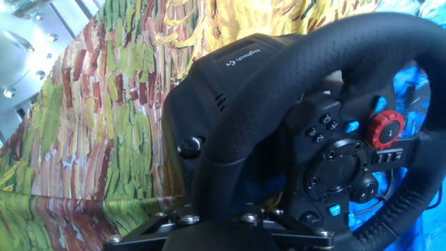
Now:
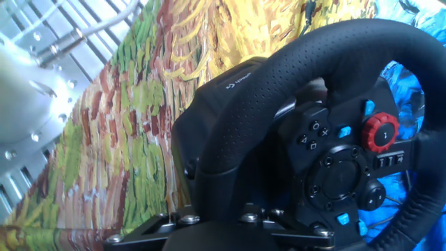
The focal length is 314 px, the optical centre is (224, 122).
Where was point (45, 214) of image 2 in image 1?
[19, 177]
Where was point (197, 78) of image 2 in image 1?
[191, 46]
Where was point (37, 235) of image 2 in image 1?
[11, 201]
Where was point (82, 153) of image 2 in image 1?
[62, 115]
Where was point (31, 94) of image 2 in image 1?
[4, 46]
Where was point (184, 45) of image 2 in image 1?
[179, 7]
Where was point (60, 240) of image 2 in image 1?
[37, 208]
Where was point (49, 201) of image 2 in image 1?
[24, 164]
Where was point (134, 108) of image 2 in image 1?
[121, 72]
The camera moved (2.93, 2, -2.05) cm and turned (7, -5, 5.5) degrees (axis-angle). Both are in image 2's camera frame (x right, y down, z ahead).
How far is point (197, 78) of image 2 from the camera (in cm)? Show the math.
Match in image 1: (191, 46)
Lens distortion: small
Corrected for the turn = (191, 46) rotated by (-7, 5, -5.5) degrees = (214, 88)
Parallax in x = 214 - 197 = 17 px
Pixels from centre = 214 - 224 = -10 px
Depth = (focal length * move right - pixels from centre * move ahead) / parallax = (314 * 2.93 - (-10) * (-2.05)) / 17 = (920.02 - 20.5) / 17 = 899.52 / 17 = 52.9 cm
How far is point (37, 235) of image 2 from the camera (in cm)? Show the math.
Match in image 1: (11, 201)
Lens distortion: small
Corrected for the turn = (11, 201) rotated by (-7, 5, -5.5) degrees = (51, 257)
Parallax in y = 257 - 235 = 22 px
Pixels from centre = 257 - 122 = 135 px
Depth = (focal length * move down - pixels from centre * move ahead) / parallax = (314 * 2 - 135 * (-2.05)) / 22 = (628 - (-276.75)) / 22 = 904.75 / 22 = 41.1 cm
